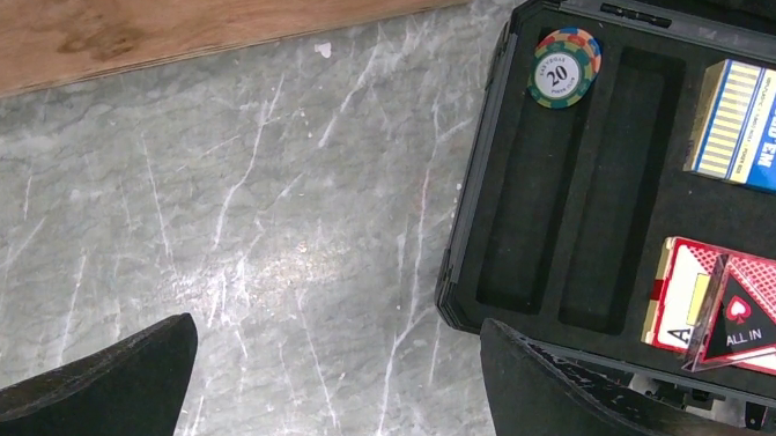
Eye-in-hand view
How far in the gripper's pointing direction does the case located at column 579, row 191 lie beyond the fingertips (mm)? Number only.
148

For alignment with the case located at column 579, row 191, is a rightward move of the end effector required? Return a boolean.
true

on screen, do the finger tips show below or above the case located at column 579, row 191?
below

